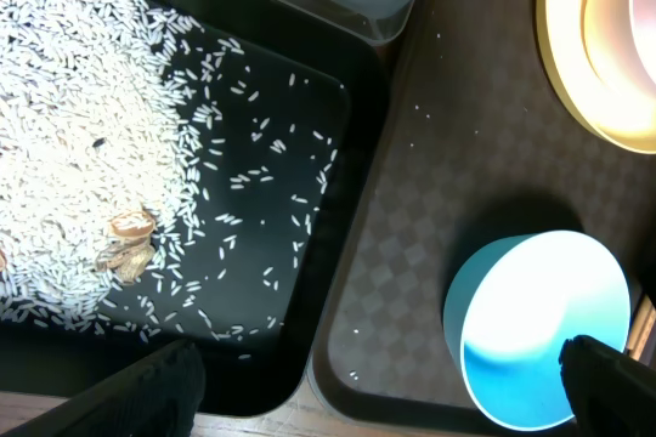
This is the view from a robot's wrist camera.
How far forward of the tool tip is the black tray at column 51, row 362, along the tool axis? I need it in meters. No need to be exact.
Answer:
around 0.06 meters
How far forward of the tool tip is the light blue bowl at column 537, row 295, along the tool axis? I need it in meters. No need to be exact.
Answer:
around 0.15 meters
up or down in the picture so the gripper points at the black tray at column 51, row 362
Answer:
down
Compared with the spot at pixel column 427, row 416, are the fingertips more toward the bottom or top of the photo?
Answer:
top
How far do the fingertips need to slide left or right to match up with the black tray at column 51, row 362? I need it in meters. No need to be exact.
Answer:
left: 0.15 meters
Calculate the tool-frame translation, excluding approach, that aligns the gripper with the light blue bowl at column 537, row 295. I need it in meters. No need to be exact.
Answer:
right: 0.11 meters / down: 0.10 meters
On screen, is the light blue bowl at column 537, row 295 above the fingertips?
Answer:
yes
